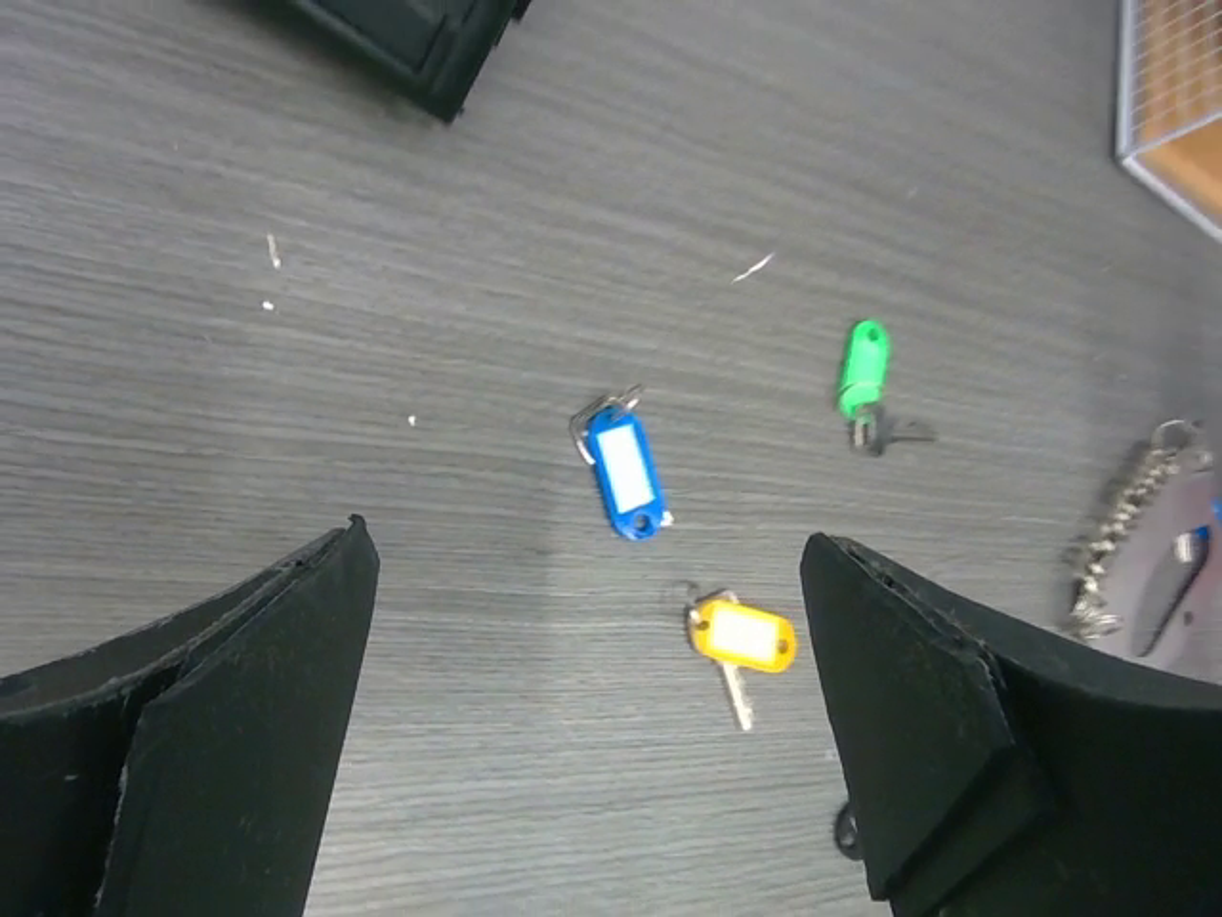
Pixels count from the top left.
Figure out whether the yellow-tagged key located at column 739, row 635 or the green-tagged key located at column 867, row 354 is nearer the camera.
yellow-tagged key
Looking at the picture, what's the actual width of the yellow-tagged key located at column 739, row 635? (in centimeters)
2.2
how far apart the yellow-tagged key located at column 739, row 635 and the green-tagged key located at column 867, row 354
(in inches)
5.5
